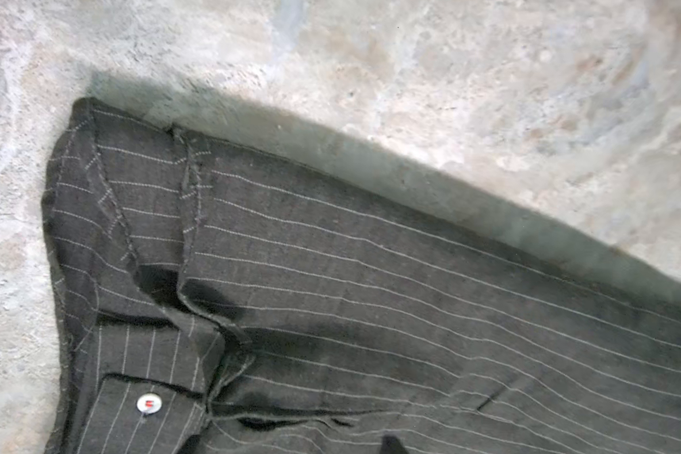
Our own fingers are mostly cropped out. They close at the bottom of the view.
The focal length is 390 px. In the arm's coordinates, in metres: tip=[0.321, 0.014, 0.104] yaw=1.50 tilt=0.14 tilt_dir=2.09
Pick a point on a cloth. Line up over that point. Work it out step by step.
Cloth: pixel (316, 319)
Spot straight below the gripper: (263, 265)
Offset right in the image ≈ 0.027 m
Offset up in the image ≈ -0.032 m
Image right, in the arm's axes = (cos(yaw), sin(yaw)) = (cos(1.50), sin(1.50)) = (0.071, 0.997)
Image up, in the arm's axes = (-sin(yaw), cos(yaw)) = (-0.997, 0.071)
Move = offset right * image right + offset up * image up = 0.027 * (0.071, 0.997) + (-0.032) * (-0.997, 0.071) = (0.034, 0.025) m
New position = tip + move = (0.321, 0.014) + (0.034, 0.025) = (0.355, 0.039) m
Distance to move = sqrt(0.034^2 + 0.025^2) = 0.042 m
Lined up to begin with (within 0.02 m)? 0.042 >= 0.02, so no
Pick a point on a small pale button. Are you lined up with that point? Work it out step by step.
Small pale button: pixel (147, 403)
Spot straight below the gripper: (263, 265)
Offset right in the image ≈ -0.060 m
Offset up in the image ≈ -0.066 m
Image right, in the arm's axes = (cos(yaw), sin(yaw)) = (cos(1.50), sin(1.50)) = (0.071, 0.997)
Image up, in the arm's axes = (-sin(yaw), cos(yaw)) = (-0.997, 0.071)
Move = offset right * image right + offset up * image up = -0.060 * (0.071, 0.997) + (-0.066) * (-0.997, 0.071) = (0.062, -0.065) m
New position = tip + move = (0.321, 0.014) + (0.062, -0.065) = (0.383, -0.051) m
Distance to move = sqrt(0.062^2 + (-0.065)^2) = 0.090 m
Lined up (within 0.02 m)? 0.090 >= 0.02, so no
